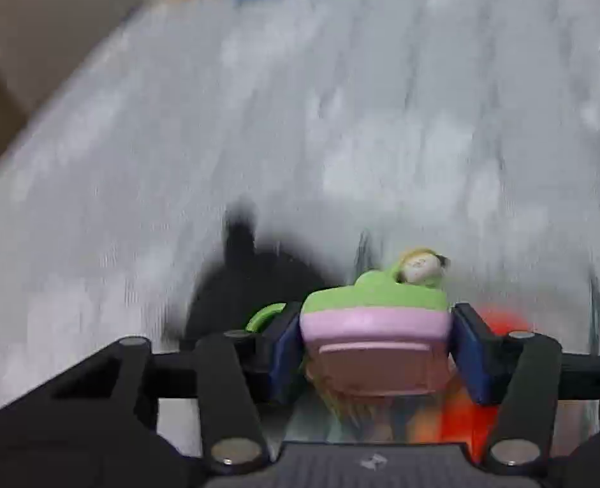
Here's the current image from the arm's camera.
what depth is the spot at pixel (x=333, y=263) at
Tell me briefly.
In this image, the depth of the spot at pixel (x=333, y=263) is roughly 281 mm.
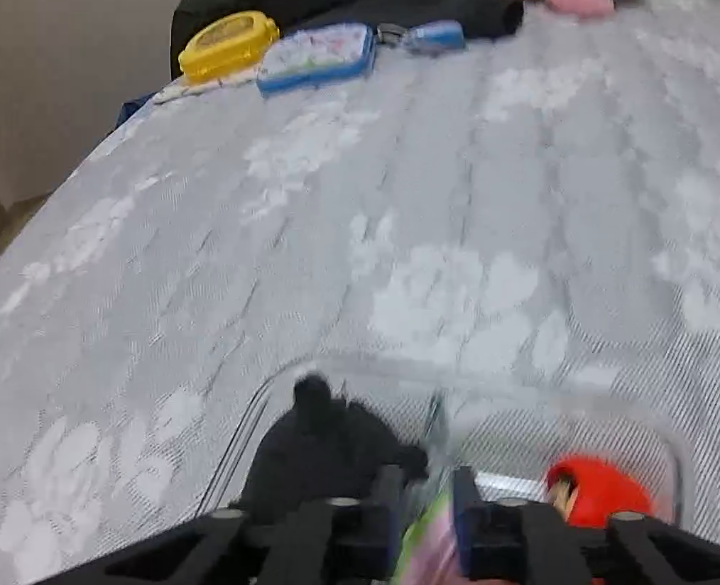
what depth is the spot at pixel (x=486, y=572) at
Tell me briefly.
In this image, the depth of the spot at pixel (x=486, y=572) is roughly 87 mm.
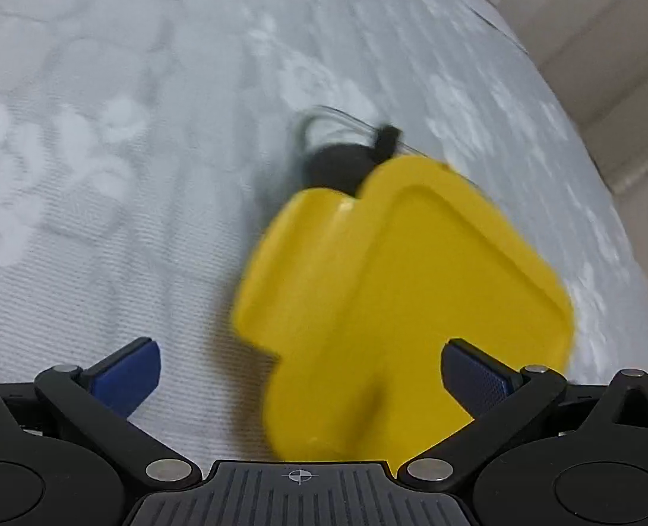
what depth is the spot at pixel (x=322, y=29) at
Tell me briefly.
In this image, the depth of the spot at pixel (x=322, y=29) is roughly 415 mm.
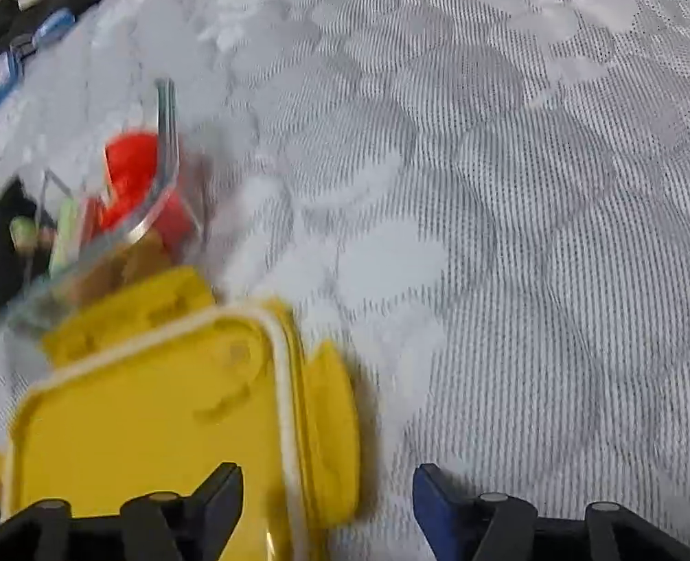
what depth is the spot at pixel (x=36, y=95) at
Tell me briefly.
In this image, the depth of the spot at pixel (x=36, y=95) is roughly 572 mm.
